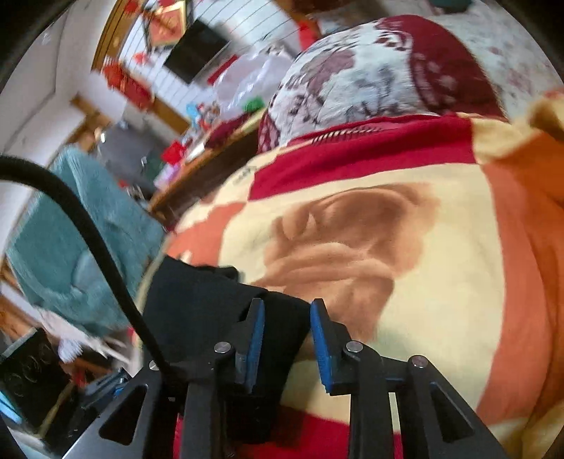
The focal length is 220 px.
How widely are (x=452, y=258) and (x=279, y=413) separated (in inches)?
7.24

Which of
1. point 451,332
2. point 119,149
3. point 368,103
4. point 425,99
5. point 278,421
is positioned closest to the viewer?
point 451,332

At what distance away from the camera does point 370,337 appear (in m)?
0.139

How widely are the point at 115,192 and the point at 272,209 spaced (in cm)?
49.9

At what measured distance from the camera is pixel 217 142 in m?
0.771

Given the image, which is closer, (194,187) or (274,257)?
(274,257)

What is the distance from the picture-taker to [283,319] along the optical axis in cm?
15.5

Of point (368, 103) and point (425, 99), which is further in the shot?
point (368, 103)

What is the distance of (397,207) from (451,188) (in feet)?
0.183

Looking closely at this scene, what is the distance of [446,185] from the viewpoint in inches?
5.72

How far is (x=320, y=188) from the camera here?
0.820 feet

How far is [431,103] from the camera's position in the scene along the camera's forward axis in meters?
0.215

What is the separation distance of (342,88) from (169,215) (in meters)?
1.546

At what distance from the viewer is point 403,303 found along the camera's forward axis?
0.448 ft

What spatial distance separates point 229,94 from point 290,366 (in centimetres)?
91.9

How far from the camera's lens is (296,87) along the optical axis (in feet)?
1.175

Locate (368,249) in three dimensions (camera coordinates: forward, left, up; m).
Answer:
(0.175, -0.072, 0.001)

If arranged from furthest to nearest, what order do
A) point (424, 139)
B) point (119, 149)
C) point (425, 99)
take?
point (119, 149) > point (425, 99) > point (424, 139)

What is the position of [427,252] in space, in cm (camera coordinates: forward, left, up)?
(14.2, -11.1, -0.1)

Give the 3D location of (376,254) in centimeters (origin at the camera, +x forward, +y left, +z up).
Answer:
(16.9, -7.6, -0.3)

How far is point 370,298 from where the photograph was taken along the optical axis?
153mm

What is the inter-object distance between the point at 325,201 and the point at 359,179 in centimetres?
5.2

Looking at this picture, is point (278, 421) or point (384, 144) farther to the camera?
point (384, 144)
